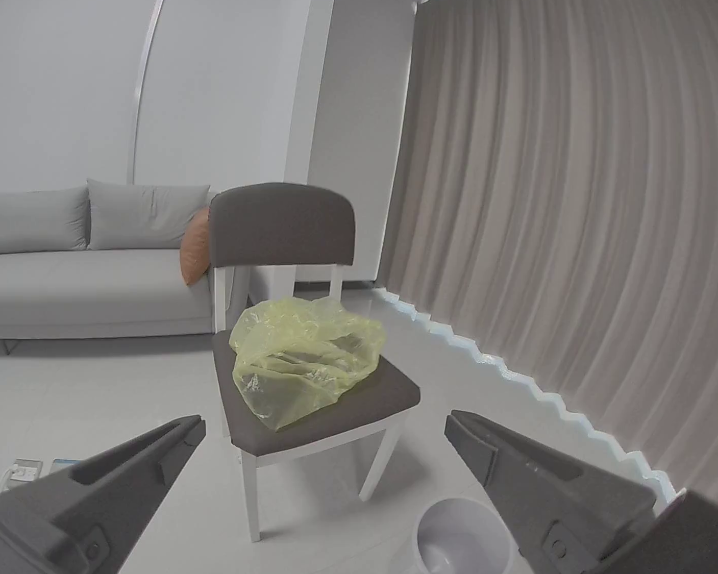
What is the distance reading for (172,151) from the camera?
1.300 m

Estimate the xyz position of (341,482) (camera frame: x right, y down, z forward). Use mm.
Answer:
(-37, 595, 694)

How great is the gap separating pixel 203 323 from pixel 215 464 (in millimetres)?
637

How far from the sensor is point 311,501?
61.2 cm

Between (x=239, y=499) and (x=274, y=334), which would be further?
(x=239, y=499)

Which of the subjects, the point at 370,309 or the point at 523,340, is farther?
the point at 370,309

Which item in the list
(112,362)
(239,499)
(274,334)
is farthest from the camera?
(112,362)

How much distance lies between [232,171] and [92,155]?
949 millimetres

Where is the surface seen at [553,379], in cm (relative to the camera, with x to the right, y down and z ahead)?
(107.9, 49.7, 125.7)

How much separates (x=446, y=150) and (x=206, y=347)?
2060 millimetres

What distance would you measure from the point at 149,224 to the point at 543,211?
7.187 ft

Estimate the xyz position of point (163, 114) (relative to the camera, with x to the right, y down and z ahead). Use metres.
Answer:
(-1.182, -1.100, 1.183)

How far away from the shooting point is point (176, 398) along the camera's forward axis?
32.21 inches

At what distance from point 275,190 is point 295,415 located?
0.491 m

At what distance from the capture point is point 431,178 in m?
1.948

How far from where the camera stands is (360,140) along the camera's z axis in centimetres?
200.1

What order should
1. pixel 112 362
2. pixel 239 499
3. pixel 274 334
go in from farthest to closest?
pixel 112 362 > pixel 239 499 > pixel 274 334

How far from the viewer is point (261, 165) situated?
1321 millimetres

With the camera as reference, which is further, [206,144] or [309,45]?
[206,144]

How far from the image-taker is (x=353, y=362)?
0.502m

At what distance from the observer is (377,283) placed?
2.527 meters

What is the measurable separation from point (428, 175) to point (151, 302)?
1.998 meters

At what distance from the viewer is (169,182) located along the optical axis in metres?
1.358
